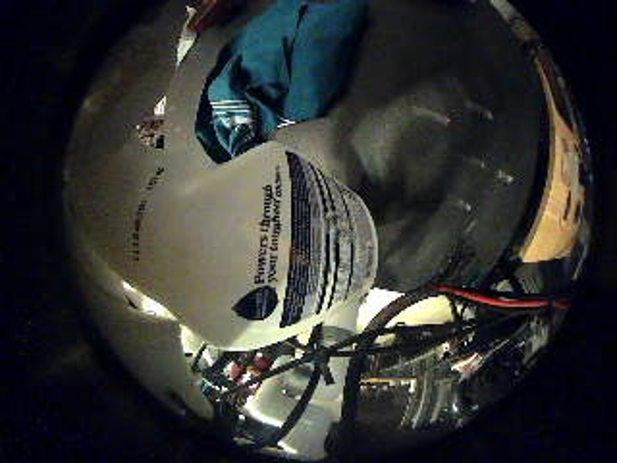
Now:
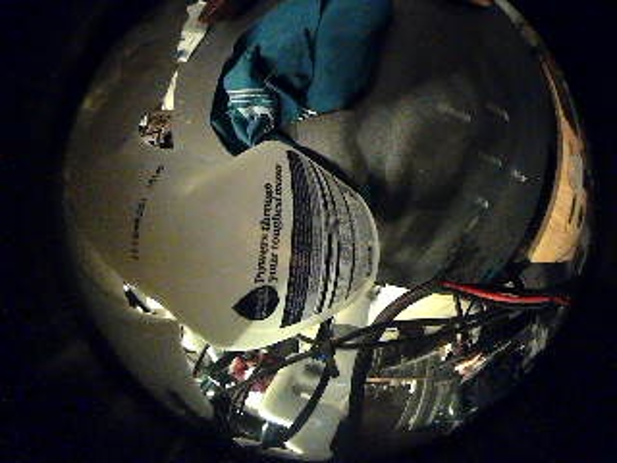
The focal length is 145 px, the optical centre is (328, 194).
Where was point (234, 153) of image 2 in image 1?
[219, 160]
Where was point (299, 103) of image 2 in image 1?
[276, 112]
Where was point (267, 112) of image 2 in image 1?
[246, 122]
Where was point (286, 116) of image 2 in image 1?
[264, 125]
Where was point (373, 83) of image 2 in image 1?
[349, 90]
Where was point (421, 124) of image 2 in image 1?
[398, 129]
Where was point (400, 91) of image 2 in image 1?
[376, 96]
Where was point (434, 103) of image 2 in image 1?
[411, 106]
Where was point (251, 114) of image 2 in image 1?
[232, 124]
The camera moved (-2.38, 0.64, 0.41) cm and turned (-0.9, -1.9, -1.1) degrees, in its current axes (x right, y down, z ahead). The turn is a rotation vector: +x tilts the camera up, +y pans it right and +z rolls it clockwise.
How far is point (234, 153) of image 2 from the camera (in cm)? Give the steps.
In image 1: (219, 160)
Lens distortion: too large to triangulate
Depth ≈ 20.0 cm
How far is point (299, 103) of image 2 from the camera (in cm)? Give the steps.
In image 1: (276, 112)
Lens distortion: too large to triangulate
Depth ≈ 17.8 cm
